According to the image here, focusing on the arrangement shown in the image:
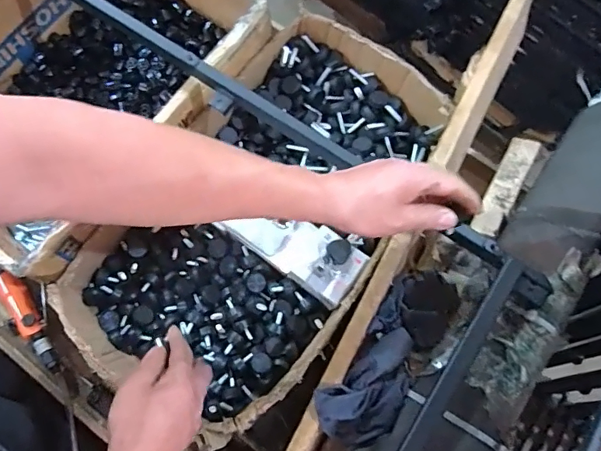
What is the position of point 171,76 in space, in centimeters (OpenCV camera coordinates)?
(-22.5, -25.8, 79.1)

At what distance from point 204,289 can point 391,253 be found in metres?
0.283

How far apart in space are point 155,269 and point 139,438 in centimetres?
31.8

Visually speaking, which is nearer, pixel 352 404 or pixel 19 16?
pixel 352 404

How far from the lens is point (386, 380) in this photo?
1.809ft

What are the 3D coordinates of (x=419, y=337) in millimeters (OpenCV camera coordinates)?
(140, 134, 575)

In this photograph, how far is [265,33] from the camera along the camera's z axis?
71.0 cm

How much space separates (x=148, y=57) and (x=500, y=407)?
0.750 m

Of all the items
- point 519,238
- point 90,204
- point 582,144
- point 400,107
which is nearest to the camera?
point 90,204

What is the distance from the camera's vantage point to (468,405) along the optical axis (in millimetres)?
538

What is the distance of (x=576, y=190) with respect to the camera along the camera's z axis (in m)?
0.667

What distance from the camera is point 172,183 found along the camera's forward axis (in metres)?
0.374

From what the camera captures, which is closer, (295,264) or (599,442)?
(599,442)

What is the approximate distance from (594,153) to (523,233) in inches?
6.45

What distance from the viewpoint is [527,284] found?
21.64 inches

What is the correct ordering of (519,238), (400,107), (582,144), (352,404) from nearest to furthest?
(352,404)
(519,238)
(582,144)
(400,107)

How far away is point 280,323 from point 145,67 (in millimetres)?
509

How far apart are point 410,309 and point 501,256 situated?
4.73 inches

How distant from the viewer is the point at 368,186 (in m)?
0.449

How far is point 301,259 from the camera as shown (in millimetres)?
687

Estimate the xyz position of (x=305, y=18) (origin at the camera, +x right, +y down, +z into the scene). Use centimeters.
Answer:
(0.7, -32.6, 73.3)

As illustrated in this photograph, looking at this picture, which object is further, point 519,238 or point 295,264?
point 295,264

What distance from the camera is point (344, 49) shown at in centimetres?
76.3
